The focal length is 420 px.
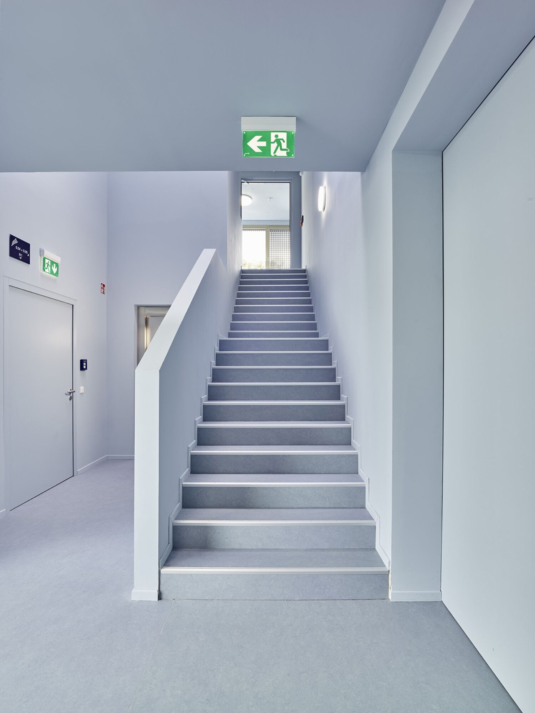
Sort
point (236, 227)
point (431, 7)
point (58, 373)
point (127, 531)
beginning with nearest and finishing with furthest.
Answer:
point (431, 7) → point (127, 531) → point (58, 373) → point (236, 227)

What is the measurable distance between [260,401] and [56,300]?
253 centimetres

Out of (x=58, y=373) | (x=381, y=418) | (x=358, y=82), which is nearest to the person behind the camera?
(x=358, y=82)

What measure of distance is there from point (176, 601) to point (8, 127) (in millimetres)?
2845

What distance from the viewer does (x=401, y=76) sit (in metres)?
1.96

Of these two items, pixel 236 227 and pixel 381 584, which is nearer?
pixel 381 584

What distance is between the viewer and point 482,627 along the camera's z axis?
1.85 metres

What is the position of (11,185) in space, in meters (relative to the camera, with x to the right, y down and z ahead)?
(-2.28, -1.52, 3.70)

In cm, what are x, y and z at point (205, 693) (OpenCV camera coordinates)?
(-25, 136, 167)

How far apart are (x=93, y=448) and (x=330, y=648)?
421 cm

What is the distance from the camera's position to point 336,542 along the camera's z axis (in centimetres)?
258

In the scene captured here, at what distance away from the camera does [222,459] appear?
10.3 ft

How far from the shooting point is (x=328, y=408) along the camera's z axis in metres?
3.67

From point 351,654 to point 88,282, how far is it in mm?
4773

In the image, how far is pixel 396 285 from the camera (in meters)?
2.29

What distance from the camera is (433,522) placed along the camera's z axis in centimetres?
227

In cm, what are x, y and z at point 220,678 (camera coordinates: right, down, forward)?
(-20, 135, 175)

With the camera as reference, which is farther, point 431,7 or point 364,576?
point 364,576

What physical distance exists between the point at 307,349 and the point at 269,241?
7.32 metres

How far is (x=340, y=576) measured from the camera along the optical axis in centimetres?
237

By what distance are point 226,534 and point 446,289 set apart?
1957 millimetres

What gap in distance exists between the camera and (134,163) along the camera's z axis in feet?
9.22

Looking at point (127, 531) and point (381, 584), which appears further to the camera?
point (127, 531)
